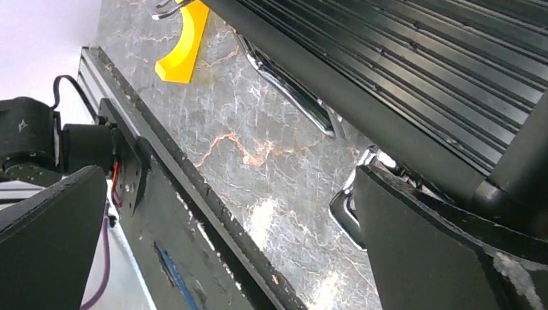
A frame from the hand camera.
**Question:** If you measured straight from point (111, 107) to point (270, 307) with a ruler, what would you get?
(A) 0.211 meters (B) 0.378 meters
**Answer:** B

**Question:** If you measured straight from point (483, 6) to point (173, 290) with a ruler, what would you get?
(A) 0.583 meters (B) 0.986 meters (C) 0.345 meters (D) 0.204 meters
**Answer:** C

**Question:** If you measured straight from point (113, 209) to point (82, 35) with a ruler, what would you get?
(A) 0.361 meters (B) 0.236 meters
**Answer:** A

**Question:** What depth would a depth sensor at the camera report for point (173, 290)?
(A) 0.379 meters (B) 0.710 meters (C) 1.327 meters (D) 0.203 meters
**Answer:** A

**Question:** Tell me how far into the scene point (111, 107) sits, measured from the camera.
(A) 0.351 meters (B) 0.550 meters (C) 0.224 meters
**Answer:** B

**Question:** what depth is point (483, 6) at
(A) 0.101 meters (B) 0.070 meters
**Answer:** A

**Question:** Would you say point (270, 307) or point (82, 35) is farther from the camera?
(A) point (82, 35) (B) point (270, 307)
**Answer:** A

